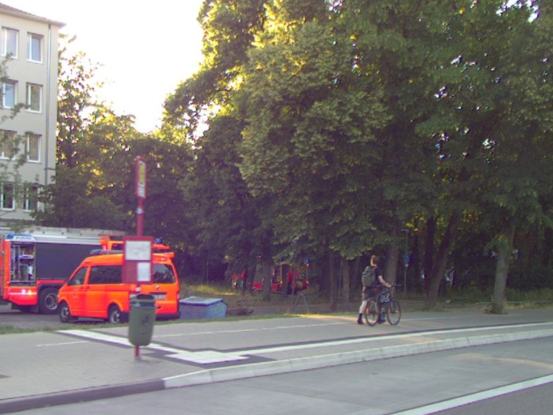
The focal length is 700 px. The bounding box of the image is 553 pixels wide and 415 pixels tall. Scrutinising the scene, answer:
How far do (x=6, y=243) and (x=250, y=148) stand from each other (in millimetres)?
11010

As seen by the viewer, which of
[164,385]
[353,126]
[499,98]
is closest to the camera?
[164,385]

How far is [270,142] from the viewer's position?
2582cm

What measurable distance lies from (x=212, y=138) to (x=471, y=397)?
2892 cm

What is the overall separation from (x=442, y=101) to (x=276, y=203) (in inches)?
313

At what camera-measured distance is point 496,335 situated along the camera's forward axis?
18.6m

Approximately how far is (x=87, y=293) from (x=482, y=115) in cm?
1545

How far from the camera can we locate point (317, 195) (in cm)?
2700

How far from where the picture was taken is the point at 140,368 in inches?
395

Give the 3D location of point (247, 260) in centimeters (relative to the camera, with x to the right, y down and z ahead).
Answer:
(-172, 299, 4130)

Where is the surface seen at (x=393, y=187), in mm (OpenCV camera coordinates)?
(3854, -618, 25845)

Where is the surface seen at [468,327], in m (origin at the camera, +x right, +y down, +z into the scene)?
(4.76, 3.00, 19.23)

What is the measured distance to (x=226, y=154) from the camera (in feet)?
148

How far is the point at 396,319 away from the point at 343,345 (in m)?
6.86

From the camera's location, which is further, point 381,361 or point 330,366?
point 381,361

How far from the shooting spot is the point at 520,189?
88.7 ft

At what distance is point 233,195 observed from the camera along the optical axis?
3706 centimetres

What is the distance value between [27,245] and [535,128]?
19.0 meters

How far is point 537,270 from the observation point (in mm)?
45512

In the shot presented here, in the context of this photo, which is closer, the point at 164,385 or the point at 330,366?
the point at 164,385

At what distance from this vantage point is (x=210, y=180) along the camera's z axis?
39532 millimetres

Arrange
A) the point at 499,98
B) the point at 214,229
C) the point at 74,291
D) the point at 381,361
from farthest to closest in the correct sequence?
1. the point at 214,229
2. the point at 499,98
3. the point at 74,291
4. the point at 381,361
